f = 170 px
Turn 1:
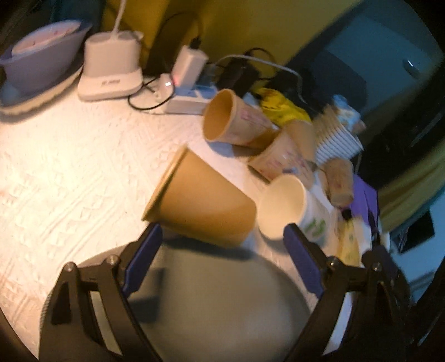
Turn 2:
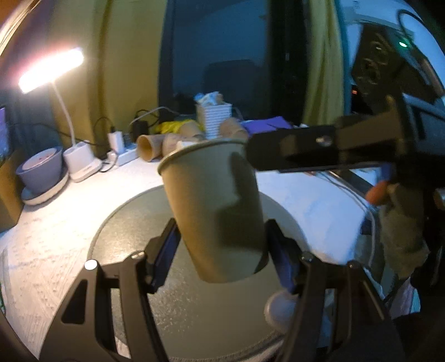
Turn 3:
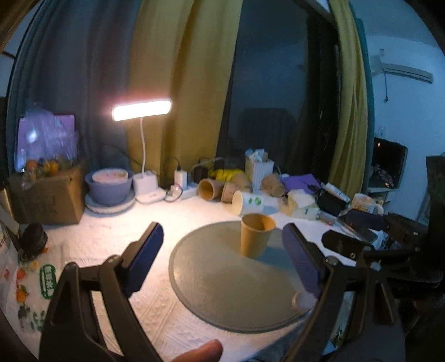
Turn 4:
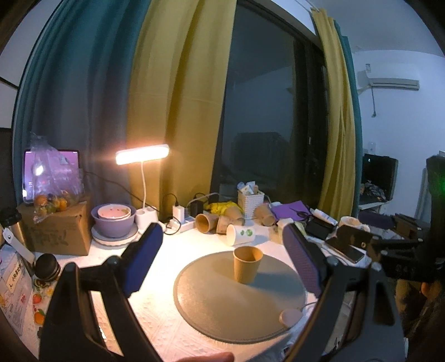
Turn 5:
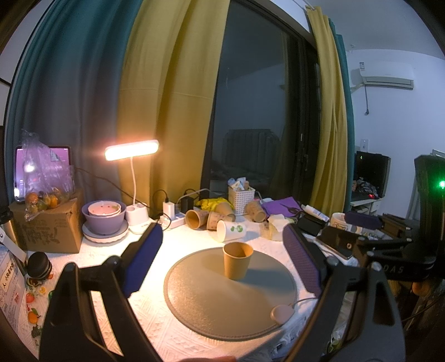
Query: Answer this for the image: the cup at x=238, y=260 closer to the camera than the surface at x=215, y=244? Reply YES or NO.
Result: YES
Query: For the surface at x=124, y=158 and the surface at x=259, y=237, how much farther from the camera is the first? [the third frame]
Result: by 20.8 cm
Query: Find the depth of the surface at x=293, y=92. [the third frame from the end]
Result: Roughly 101.4 cm from the viewpoint.
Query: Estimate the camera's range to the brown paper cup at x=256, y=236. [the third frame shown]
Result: It's about 30.4 cm away.
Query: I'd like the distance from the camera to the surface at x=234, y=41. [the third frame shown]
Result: It's about 47.3 cm away.
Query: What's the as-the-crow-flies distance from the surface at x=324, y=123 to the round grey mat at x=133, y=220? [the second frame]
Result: 117.3 cm
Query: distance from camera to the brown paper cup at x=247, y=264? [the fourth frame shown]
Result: The brown paper cup at x=247, y=264 sits about 34.0 cm away.
